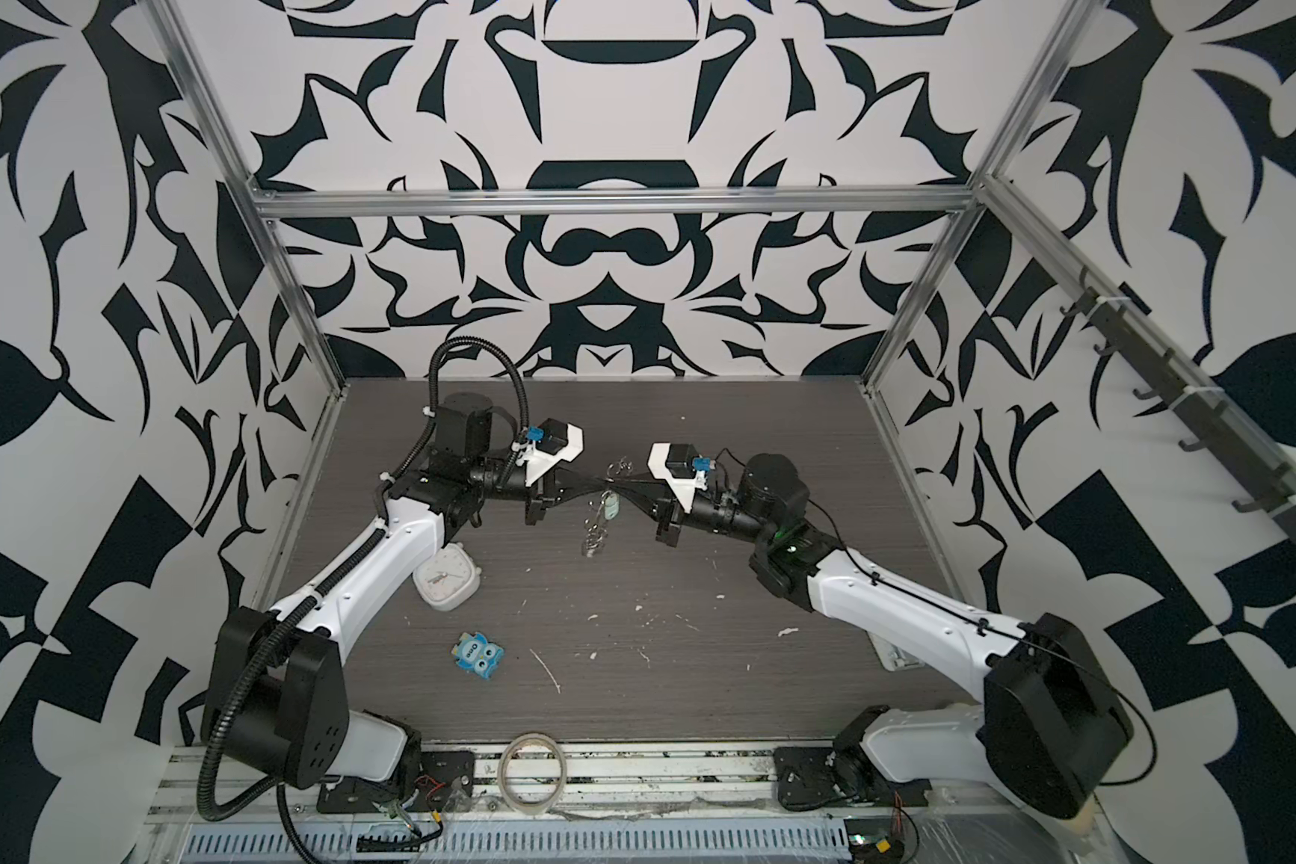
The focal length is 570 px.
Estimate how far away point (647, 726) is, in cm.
80.4
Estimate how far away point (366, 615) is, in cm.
49.4
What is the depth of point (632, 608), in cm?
91.1
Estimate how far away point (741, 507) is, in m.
0.637
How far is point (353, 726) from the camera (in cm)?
54.1
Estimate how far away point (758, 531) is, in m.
0.652
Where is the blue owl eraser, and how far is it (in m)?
(475, 652), 0.850 m
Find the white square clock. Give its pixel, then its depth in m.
(451, 582), 0.905 m
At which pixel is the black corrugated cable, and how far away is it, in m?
(267, 795), 0.457 m
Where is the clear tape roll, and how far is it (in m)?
(504, 762), 0.749 m
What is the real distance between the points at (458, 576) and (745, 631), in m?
0.462
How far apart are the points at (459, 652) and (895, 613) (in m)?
0.597
